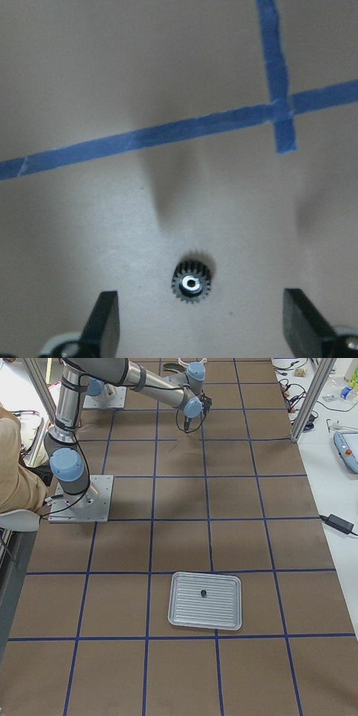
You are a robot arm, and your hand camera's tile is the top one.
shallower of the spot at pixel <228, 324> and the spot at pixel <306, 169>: the spot at pixel <306, 169>
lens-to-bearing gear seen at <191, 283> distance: 7.6 inches
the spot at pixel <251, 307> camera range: 7.8 inches
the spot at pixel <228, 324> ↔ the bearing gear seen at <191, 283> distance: 1.4 inches
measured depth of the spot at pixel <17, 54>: 6.8 inches
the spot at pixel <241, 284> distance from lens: 7.7 inches
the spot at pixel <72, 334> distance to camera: 8.5 inches
